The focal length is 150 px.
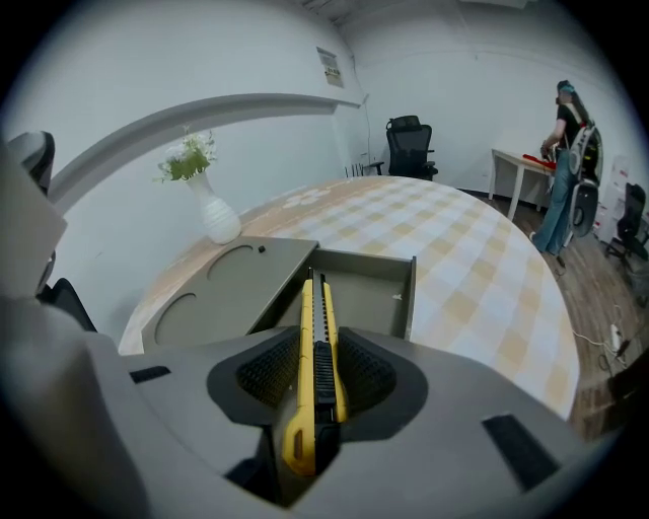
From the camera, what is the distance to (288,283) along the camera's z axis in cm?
14.6

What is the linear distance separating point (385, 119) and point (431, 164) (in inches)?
49.68

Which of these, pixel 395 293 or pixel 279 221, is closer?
pixel 395 293

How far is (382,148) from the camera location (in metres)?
1.96

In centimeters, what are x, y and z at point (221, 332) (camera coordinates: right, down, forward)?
(-8.7, 6.7, 10.8)

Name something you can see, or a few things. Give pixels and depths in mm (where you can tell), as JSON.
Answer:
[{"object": "open grey box", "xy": [373, 295], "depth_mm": 152}, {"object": "yellow utility knife", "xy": [313, 305]}]

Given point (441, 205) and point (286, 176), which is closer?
point (441, 205)

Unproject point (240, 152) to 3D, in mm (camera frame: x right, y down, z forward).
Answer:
(-607, -761, 916)

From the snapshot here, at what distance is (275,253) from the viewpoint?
18.6 cm

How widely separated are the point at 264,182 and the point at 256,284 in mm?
1232

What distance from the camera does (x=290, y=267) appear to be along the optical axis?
15.8 centimetres

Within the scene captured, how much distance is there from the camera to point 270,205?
0.58m

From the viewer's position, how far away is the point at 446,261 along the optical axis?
162 mm

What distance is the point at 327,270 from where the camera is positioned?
191mm

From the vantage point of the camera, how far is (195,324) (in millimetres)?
120

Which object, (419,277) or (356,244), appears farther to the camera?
(356,244)

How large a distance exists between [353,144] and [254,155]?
57.91 inches

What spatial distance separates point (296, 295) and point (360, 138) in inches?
100.12
